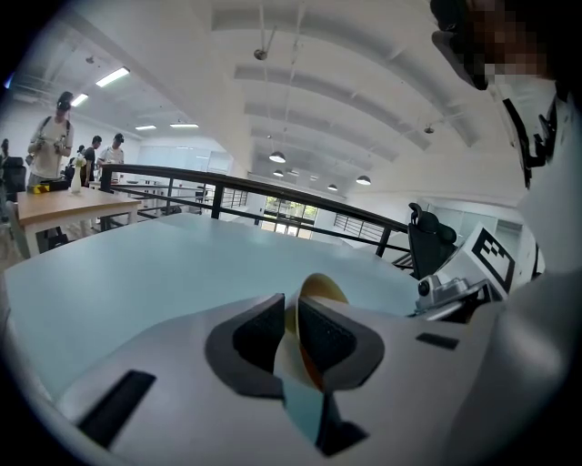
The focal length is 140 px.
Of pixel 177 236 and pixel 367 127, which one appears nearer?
pixel 177 236

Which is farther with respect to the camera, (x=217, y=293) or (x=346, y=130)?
(x=346, y=130)

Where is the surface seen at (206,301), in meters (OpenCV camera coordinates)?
(-0.140, 0.123, 0.195)

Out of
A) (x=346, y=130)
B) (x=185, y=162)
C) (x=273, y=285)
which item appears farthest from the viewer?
(x=185, y=162)

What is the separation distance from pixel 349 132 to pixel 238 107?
346.2 cm

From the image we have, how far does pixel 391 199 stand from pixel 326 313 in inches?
235.16

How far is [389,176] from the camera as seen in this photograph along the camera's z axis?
14.502 ft

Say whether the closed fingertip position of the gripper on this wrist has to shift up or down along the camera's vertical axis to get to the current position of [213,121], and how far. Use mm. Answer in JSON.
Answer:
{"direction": "up", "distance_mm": 2675}

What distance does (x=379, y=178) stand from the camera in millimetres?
4925

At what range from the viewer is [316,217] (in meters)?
7.520

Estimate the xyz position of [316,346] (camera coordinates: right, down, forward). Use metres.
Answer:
(0.018, 0.081, 0.076)

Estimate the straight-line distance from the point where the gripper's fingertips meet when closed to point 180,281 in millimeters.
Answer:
249

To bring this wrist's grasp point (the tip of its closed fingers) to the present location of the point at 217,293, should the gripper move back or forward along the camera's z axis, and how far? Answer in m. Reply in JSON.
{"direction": "forward", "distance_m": 0.113}

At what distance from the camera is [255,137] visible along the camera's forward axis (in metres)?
4.920

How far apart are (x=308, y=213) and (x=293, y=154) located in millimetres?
3297

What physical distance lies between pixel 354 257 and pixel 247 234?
1.728 feet

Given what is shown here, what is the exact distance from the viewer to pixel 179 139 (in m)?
3.932

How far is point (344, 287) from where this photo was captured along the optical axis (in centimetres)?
34.1

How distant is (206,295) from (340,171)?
6.744 metres

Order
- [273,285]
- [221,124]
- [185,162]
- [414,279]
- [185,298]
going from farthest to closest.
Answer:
[185,162], [221,124], [414,279], [273,285], [185,298]

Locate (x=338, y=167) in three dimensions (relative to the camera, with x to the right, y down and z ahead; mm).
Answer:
(2168, -2719, 5645)

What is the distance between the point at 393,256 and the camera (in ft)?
10.214

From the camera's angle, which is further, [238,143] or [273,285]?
[238,143]

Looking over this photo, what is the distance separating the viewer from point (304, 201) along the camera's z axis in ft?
3.117

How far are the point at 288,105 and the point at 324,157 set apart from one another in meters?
2.625

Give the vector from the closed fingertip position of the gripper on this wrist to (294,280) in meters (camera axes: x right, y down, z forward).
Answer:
(0.002, 0.077, 0.221)

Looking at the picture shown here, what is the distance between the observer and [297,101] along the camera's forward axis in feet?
9.581
